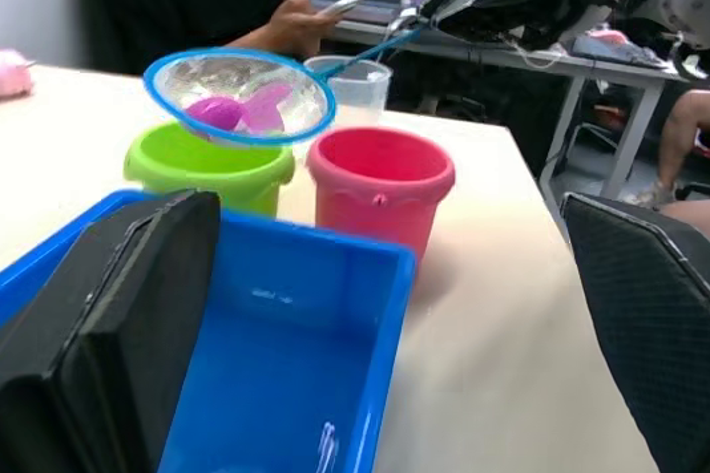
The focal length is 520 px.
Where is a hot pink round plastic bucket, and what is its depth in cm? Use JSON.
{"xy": [358, 195], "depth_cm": 35.8}
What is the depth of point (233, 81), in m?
0.302
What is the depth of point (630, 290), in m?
0.077
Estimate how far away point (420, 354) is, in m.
0.351
